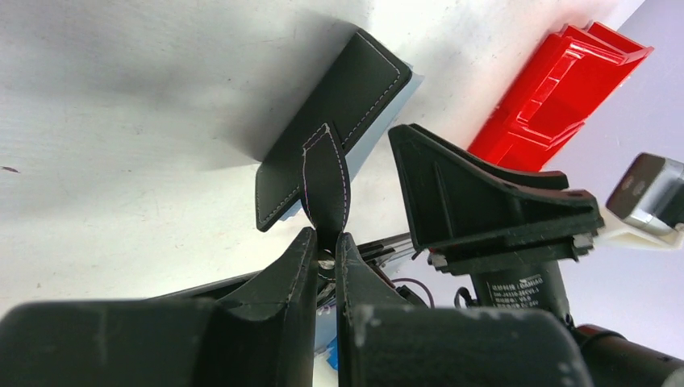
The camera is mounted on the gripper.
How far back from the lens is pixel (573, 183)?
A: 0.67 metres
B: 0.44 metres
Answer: A
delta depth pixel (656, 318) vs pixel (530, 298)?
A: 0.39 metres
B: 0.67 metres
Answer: A
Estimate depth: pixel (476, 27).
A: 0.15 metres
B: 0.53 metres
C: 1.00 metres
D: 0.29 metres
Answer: D
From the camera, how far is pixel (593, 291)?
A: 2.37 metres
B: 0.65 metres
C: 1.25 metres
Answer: B
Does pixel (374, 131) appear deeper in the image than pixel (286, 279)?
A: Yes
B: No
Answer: A
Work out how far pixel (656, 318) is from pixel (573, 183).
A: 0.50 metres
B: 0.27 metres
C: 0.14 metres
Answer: B
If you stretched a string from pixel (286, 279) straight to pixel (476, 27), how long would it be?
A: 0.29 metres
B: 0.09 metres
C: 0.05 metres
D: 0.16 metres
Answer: A
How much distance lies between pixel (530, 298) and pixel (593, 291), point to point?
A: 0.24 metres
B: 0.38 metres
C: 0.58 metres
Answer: C
